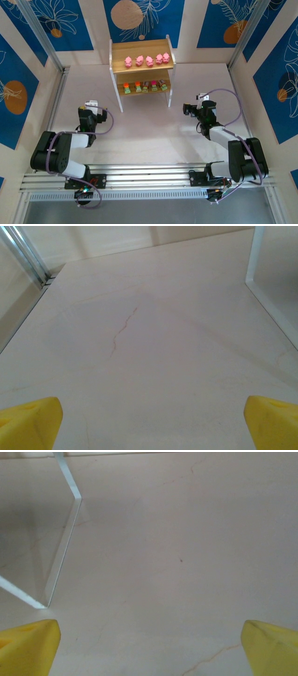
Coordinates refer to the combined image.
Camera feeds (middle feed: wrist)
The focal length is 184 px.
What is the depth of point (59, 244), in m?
0.426
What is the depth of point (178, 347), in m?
0.217
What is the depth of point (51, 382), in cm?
21.8
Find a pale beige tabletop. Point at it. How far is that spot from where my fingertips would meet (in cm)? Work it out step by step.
Where the fingertips would meet: pixel (152, 406), depth ~ 9.4 cm
Pale beige tabletop: pixel (153, 366), depth ~ 20.5 cm
Forward = object depth - fingertip depth = 20.5 - 9.4 = 11.1 cm
Right of the fingertips ~ 0.4 cm
Down from the fingertips ~ -0.3 cm
Total distance = sqrt(forward**2 + right**2 + down**2) = sqrt(11.1**2 + 0.4**2 + (-0.3)**2) = 11.1 cm
